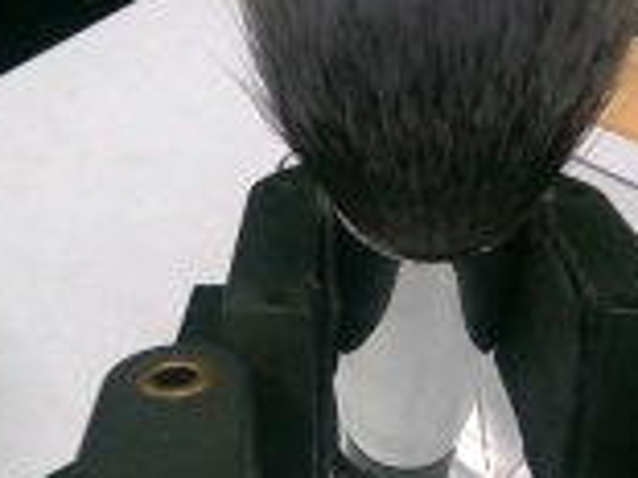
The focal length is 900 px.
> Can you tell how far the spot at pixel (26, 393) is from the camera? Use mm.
369
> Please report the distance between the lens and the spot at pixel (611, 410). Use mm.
77
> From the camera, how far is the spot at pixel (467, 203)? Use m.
0.07
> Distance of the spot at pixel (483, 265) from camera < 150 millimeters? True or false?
True.
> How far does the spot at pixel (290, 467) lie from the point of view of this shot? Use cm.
8
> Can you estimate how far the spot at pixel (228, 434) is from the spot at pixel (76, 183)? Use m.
0.42
